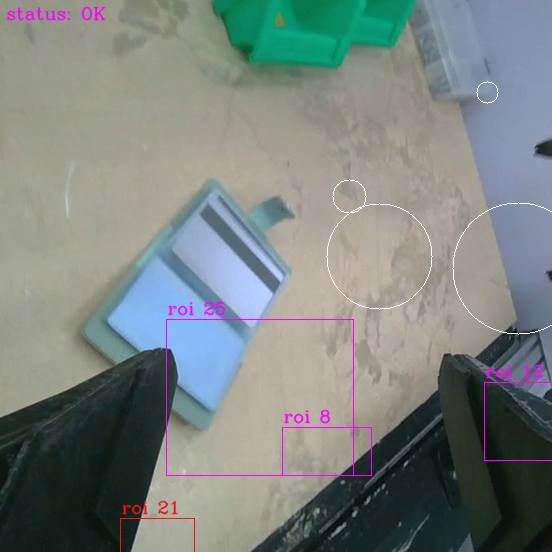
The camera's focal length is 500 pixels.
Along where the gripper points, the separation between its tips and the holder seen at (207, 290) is 14.7 cm.
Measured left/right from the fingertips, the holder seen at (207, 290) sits 8.0 cm left.
